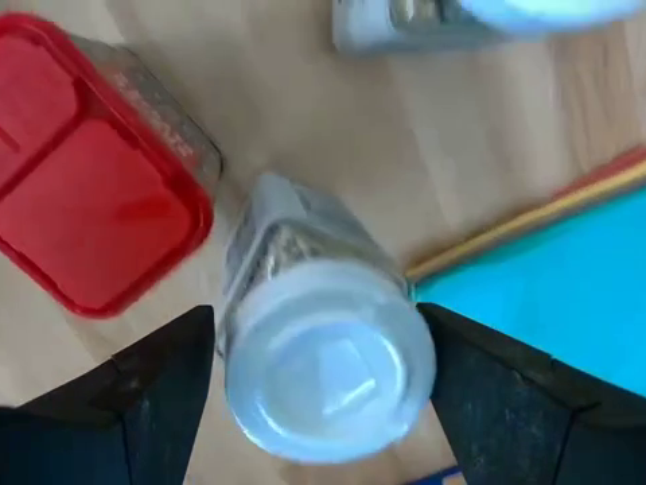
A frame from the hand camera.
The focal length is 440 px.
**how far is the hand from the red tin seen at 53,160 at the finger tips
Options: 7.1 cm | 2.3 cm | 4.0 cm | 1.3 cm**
7.1 cm

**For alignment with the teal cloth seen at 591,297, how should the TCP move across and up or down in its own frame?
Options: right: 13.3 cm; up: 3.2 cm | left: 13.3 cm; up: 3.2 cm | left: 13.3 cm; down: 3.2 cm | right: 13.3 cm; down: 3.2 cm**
right: 13.3 cm; down: 3.2 cm

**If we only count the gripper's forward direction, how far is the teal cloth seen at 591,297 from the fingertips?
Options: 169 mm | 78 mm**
78 mm

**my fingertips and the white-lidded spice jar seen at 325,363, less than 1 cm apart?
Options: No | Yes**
No

